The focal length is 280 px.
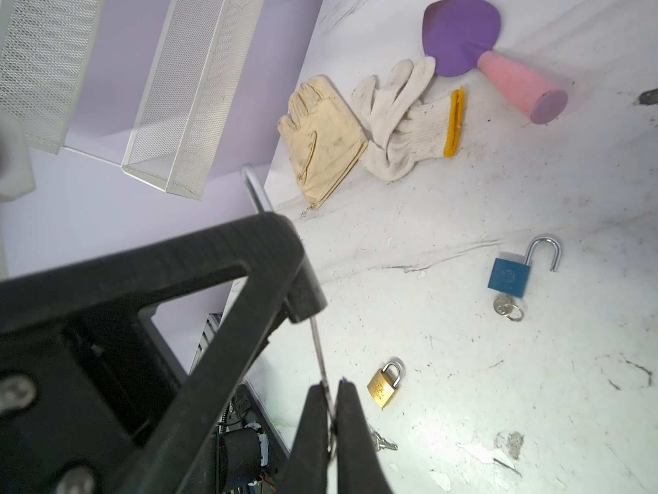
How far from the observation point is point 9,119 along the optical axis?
0.095m

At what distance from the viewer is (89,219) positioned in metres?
0.453

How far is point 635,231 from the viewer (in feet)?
0.597

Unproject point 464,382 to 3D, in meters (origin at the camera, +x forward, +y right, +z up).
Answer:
(0.238, 0.115, -0.108)

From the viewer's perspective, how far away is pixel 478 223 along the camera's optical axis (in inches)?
10.00

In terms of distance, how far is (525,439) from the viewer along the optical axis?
204 millimetres

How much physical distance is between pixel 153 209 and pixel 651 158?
624 mm

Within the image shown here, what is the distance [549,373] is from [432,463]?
4.81 inches

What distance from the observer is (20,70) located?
0.901 feet

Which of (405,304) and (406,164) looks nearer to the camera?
(405,304)

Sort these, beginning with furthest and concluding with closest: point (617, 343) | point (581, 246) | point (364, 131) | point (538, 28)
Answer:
point (364, 131) > point (538, 28) > point (581, 246) > point (617, 343)

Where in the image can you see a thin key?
(317,350)

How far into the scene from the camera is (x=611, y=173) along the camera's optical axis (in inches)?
7.69

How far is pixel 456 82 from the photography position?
0.973 ft

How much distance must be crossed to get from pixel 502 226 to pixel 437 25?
23.4 centimetres

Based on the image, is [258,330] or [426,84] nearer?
[258,330]

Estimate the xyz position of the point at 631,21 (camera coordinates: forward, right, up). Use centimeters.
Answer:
(20.2, 22.6, 15.7)

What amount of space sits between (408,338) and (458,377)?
0.179 ft
